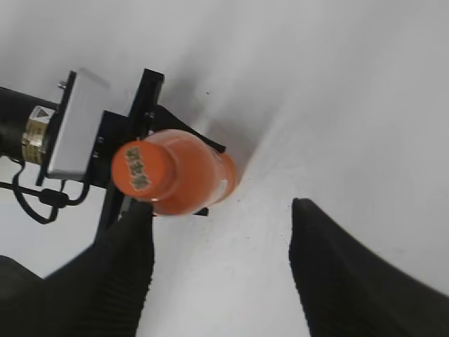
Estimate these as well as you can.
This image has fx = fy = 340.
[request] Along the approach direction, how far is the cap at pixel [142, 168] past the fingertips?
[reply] ~2.3 inches.
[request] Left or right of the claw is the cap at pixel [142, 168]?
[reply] Left.
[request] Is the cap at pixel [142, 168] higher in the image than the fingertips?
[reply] Yes.
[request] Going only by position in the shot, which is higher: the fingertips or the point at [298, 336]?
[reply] The fingertips.
